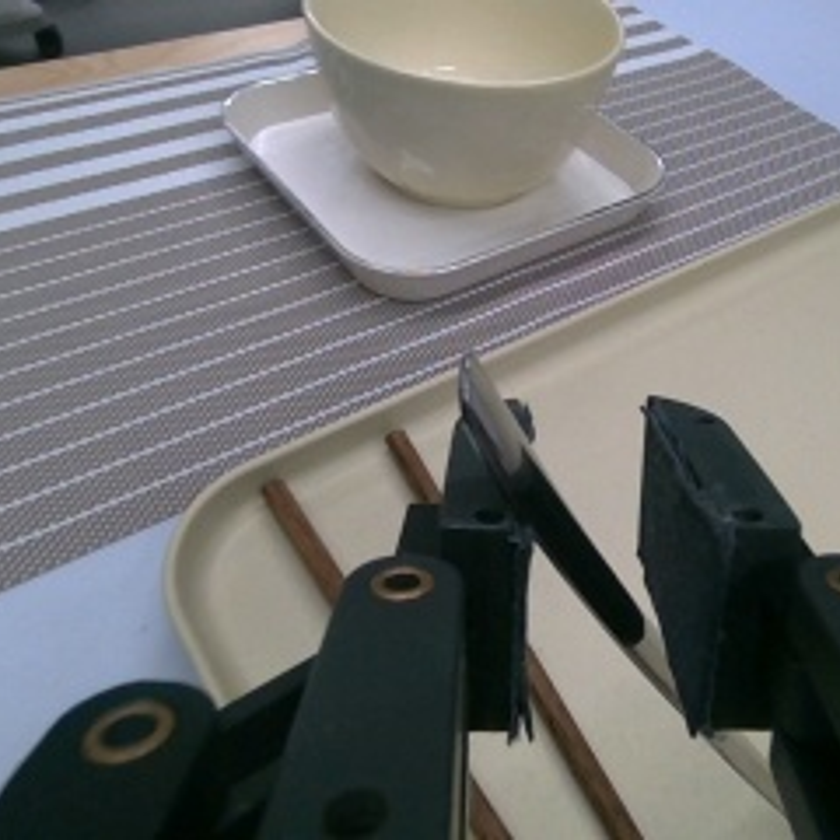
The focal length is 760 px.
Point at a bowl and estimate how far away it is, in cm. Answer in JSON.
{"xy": [474, 96], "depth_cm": 24.7}
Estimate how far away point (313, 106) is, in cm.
34.8
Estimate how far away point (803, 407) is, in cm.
25.6
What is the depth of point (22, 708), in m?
0.169
